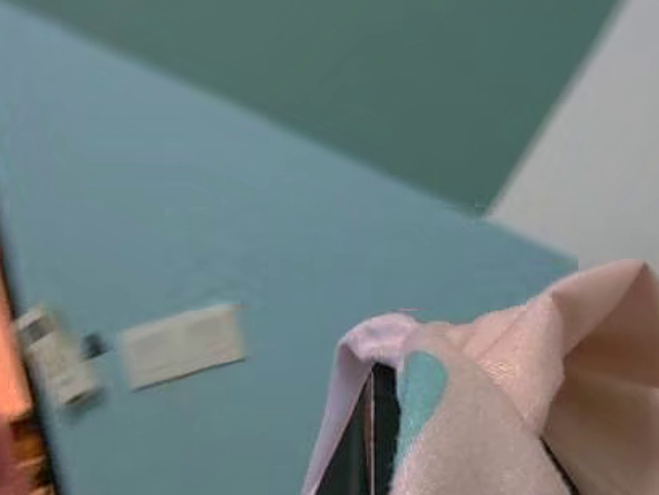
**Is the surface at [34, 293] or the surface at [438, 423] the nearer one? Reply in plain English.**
The surface at [438, 423] is in front.

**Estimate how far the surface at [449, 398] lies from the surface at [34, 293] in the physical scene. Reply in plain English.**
They're about 0.904 meters apart.

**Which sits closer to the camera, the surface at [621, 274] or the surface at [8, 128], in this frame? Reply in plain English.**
It's the surface at [621, 274].

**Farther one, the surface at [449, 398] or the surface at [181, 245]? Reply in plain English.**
That's the surface at [181, 245].

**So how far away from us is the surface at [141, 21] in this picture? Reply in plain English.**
Its depth is about 0.900 meters.

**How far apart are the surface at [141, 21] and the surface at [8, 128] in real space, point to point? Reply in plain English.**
About 0.236 meters.

